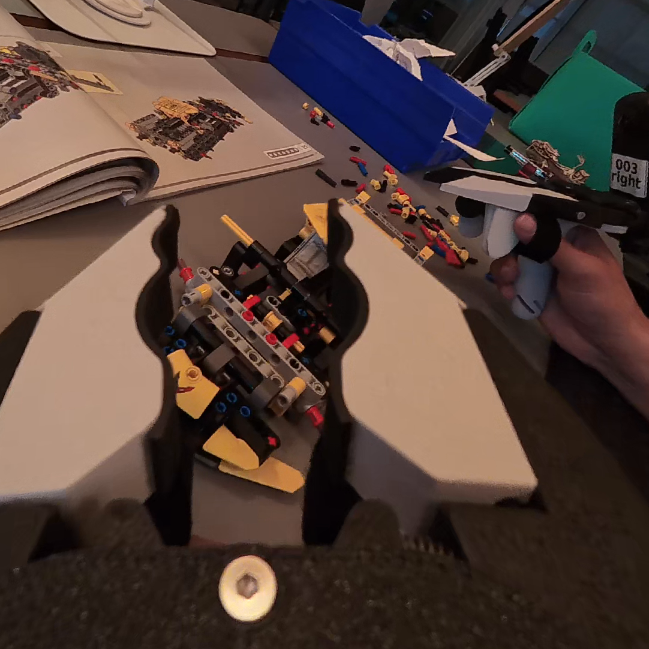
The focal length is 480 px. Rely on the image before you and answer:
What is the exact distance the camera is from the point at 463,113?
2.406 ft

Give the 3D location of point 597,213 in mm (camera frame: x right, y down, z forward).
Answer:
(197, -88, 381)

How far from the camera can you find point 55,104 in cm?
23.8

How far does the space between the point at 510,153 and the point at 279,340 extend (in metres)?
1.135

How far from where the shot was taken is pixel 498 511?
0.226ft

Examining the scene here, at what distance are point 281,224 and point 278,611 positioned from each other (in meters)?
0.334

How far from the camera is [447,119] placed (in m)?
0.559

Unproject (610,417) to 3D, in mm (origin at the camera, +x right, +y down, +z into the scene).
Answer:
(209, 62, 414)

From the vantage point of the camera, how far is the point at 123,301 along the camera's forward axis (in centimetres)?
9.0

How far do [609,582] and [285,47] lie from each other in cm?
70.5

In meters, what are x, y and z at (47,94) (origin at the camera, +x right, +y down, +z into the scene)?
(-0.159, -0.132, 0.240)

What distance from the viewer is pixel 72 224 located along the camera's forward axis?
0.244m

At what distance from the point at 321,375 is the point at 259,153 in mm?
259

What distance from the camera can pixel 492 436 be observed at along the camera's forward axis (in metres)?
0.077

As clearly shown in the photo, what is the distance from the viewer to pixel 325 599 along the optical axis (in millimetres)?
54

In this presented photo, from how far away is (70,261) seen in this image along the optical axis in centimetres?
22.8
